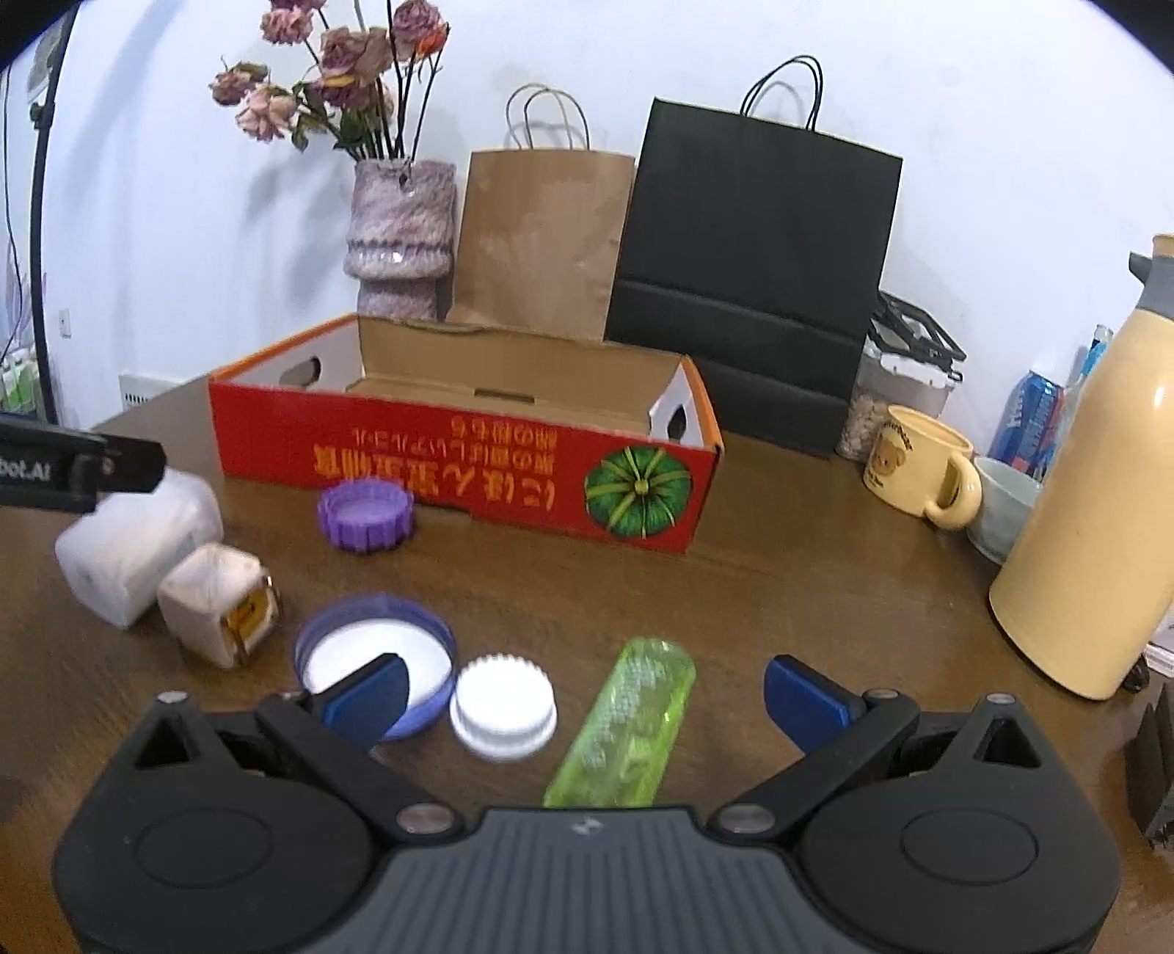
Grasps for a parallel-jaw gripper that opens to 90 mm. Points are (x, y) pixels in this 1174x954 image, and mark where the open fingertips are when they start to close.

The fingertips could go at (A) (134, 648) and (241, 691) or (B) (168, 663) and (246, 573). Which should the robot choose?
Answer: B

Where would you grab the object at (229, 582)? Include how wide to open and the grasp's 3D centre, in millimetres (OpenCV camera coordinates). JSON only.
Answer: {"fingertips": [[160, 630], [291, 611]], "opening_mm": 69, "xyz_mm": [-166, 41, 205]}

